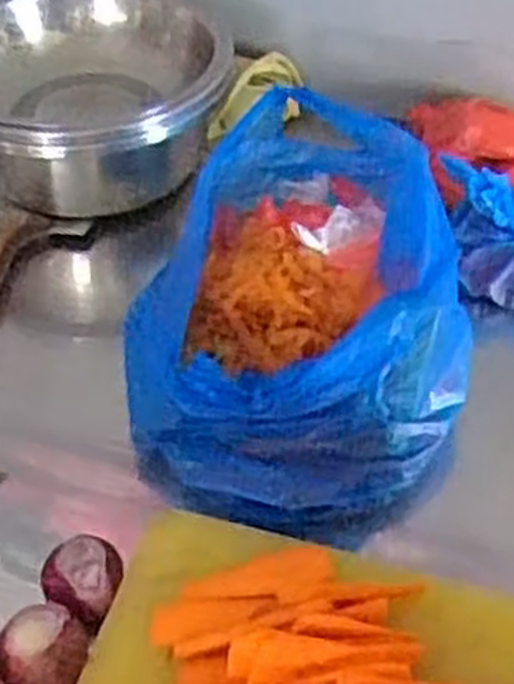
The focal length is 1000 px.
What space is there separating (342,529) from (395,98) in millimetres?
489

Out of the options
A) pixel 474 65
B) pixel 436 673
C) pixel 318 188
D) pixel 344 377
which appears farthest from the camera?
pixel 474 65

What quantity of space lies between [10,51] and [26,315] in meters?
0.239

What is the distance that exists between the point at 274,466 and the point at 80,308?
0.322 meters

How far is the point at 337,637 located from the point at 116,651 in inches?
5.04

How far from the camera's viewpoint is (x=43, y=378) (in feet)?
4.730

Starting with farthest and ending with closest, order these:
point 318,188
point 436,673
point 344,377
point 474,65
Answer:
point 474,65 > point 318,188 > point 344,377 > point 436,673

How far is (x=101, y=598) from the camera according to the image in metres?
0.620

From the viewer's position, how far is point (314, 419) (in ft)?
2.156

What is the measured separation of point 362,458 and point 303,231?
0.546ft

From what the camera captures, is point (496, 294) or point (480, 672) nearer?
point (480, 672)

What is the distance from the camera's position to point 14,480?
1538mm

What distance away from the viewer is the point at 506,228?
0.764 meters

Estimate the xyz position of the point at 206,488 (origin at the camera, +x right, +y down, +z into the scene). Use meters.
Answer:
(-0.032, 0.094, 0.665)

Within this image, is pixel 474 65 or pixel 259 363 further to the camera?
pixel 474 65

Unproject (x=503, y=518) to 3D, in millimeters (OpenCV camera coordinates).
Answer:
(304, 217, 1248)

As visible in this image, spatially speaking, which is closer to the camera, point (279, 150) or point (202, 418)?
point (202, 418)

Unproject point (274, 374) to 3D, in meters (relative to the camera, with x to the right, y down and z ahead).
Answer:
(0.011, 0.020, 0.643)

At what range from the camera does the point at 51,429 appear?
151.8 cm

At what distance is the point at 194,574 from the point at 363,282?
0.227 meters

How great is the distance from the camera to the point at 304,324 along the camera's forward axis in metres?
0.673

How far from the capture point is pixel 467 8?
0.816m

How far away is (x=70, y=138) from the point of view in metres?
0.765
